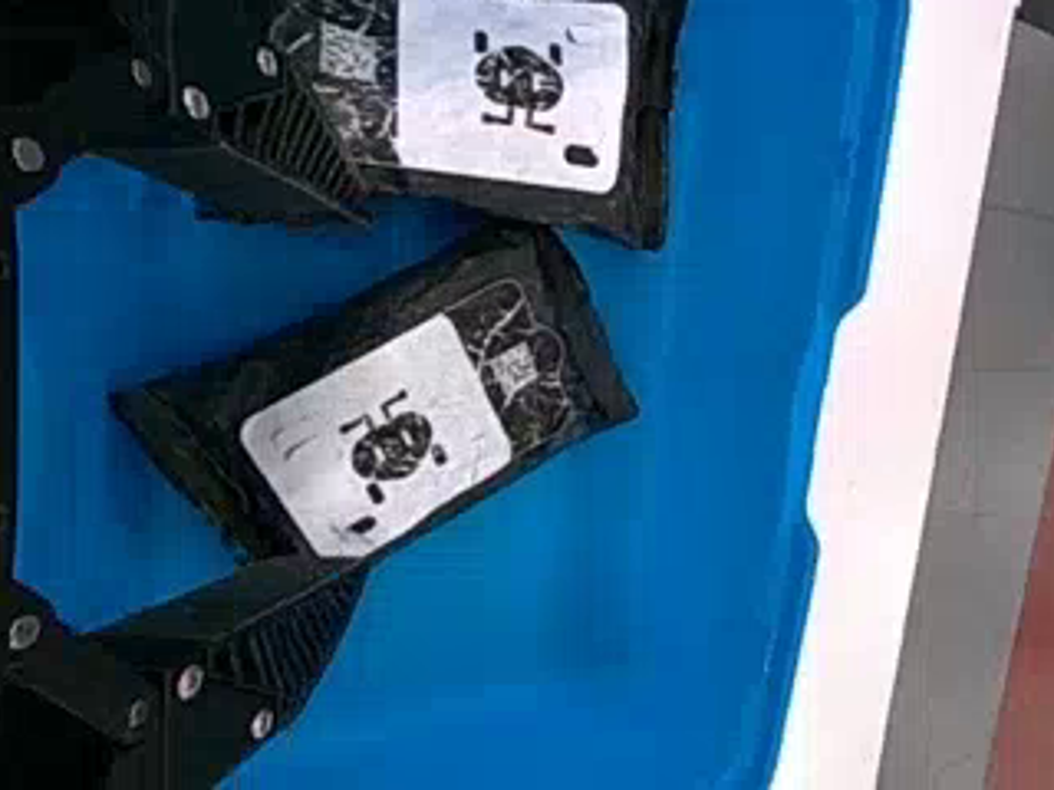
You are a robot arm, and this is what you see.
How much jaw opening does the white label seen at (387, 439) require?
I'd put it at 6.5 cm.
